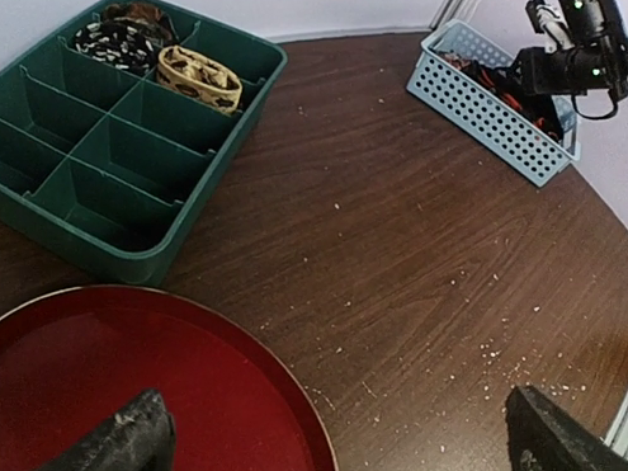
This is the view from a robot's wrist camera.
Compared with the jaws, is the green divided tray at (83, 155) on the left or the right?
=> left
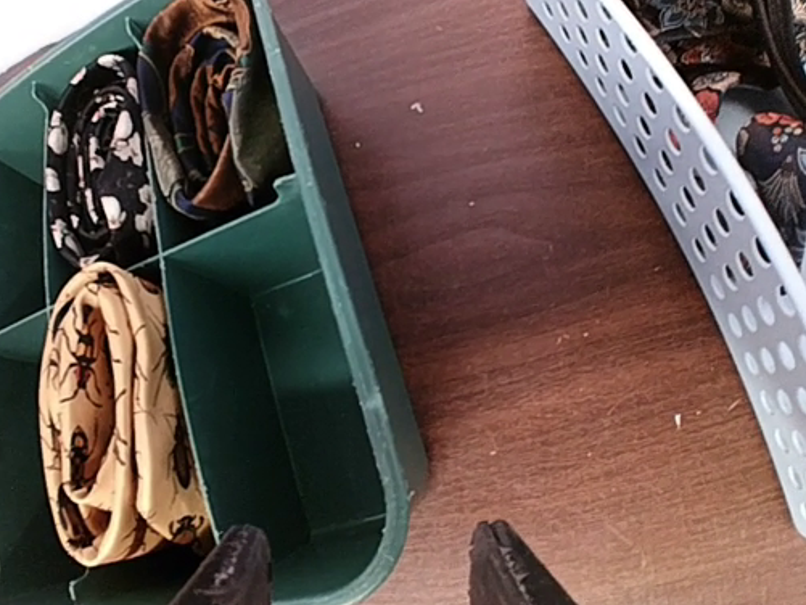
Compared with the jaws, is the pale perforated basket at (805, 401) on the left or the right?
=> right
